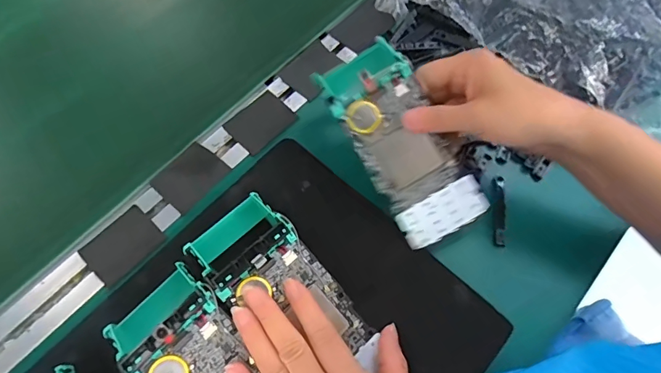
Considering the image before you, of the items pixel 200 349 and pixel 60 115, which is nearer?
pixel 200 349

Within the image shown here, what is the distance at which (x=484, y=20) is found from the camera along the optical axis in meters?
0.41

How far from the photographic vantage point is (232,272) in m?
0.30

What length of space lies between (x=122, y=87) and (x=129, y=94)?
0.080 feet

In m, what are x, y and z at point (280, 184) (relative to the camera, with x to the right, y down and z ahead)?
(-0.043, -0.001, 0.372)

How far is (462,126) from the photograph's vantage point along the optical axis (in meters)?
0.32

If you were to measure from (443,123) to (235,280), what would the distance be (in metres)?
0.19

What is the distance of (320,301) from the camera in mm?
312

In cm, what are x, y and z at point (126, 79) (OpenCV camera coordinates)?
(-46.9, -24.5, 98.1)

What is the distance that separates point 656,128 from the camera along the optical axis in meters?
0.37

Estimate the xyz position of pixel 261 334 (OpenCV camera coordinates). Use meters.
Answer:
(-0.046, 0.099, 0.285)

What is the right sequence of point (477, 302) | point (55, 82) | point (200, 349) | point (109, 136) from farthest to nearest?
1. point (109, 136)
2. point (55, 82)
3. point (477, 302)
4. point (200, 349)

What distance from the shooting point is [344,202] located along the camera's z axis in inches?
14.55

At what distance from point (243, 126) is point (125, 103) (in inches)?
28.89

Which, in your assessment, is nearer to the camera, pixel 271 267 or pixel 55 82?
pixel 271 267

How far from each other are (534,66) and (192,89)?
33.48 inches

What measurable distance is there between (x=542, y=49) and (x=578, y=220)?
0.521ft

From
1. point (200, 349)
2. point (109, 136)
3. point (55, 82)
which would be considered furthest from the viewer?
point (109, 136)

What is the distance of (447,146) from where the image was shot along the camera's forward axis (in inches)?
13.50

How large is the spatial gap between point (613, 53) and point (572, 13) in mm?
51

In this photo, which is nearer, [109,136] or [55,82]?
[55,82]

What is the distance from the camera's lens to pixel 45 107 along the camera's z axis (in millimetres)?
913

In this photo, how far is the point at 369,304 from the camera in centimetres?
35.6
